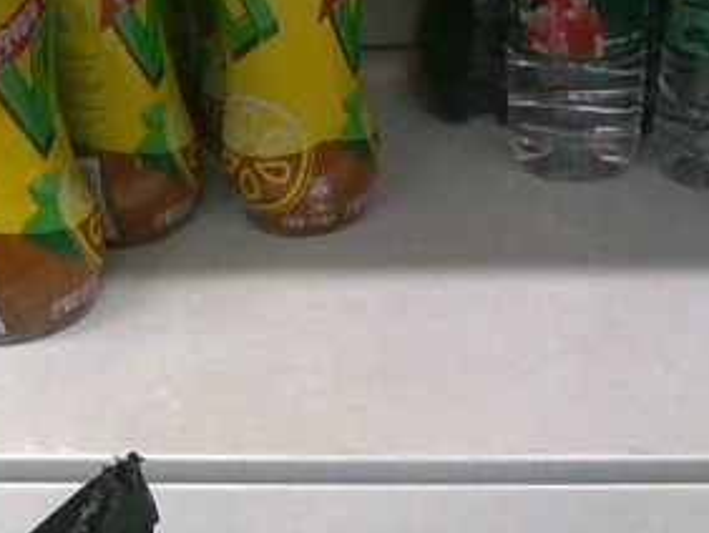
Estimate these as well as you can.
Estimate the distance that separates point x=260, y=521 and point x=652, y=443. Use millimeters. roughly 124 mm
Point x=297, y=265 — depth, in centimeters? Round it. roughly 42 cm
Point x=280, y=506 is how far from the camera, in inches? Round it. roughly 12 in
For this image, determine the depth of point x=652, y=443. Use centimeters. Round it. roughly 31 cm
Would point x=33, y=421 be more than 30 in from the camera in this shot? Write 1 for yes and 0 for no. 0
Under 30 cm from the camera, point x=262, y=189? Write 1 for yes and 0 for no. 0
